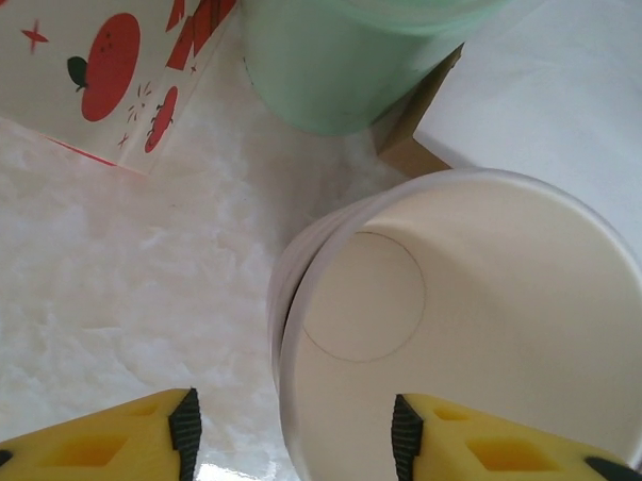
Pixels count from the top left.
In this wrist camera shot, should the paper bag @ (88, 75) be moved to the right or to the left to line up with the gripper?
A: left
B: right
Answer:
B: right
In the wrist camera image, does the green stick cup @ (333, 64) need to be moved right or left to be at the paper bag @ (88, 75)?
A: right
B: left
Answer:
B: left
Would a 1.2 inches advance along the gripper axis leave the fingertips short of the level of the paper bag @ (88, 75)?
A: No
B: Yes
Answer:
B: Yes
Moving 1.8 inches along the pointing direction, do the gripper's fingertips undershoot the green stick cup @ (333, 64)?
A: Yes
B: No
Answer:
A: Yes
